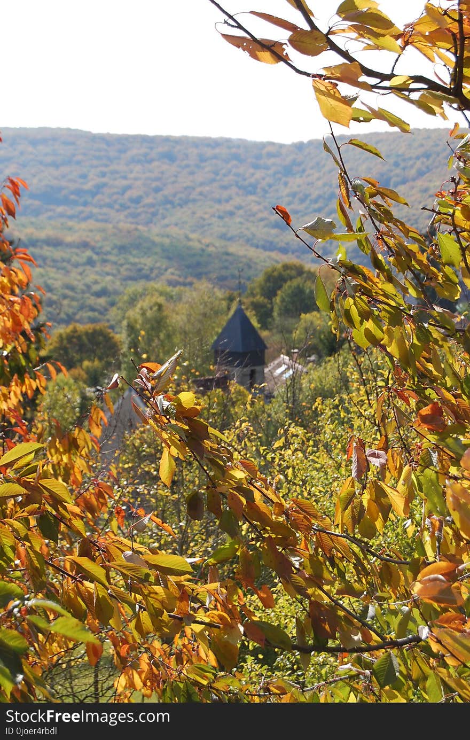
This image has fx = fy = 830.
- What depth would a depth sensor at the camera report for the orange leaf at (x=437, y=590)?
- ~103.2cm
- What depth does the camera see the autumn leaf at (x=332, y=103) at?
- ~110.7cm
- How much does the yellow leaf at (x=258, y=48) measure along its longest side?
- ~9.9cm
